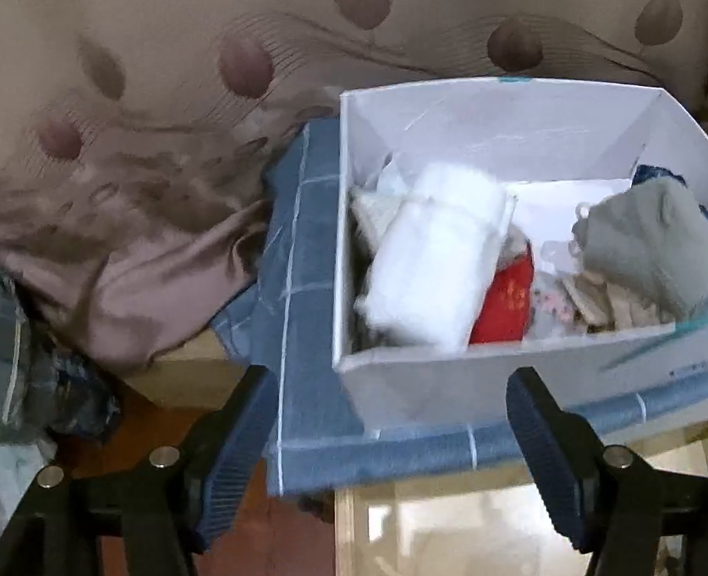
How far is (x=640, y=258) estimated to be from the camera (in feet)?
0.674

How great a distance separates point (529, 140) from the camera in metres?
0.337

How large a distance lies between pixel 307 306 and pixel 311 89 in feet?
0.861

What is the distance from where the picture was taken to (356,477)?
253mm

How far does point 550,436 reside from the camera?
80 millimetres

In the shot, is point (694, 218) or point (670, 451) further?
point (670, 451)

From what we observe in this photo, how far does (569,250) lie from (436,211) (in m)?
0.197

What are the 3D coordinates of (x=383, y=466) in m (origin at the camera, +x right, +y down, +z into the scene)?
(0.017, 0.115, 0.255)

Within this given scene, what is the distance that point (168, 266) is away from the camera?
60.5 cm

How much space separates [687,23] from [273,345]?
508 mm

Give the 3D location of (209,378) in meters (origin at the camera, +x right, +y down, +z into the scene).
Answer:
(-0.231, 0.145, 0.637)

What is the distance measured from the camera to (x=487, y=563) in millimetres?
318

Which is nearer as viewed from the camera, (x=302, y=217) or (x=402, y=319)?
(x=402, y=319)

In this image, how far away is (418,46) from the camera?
0.367 meters

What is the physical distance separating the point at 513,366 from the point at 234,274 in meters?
0.492

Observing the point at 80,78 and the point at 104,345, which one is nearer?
the point at 80,78

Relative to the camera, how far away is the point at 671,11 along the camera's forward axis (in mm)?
252

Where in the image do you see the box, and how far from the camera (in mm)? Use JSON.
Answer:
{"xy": [570, 380], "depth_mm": 209}
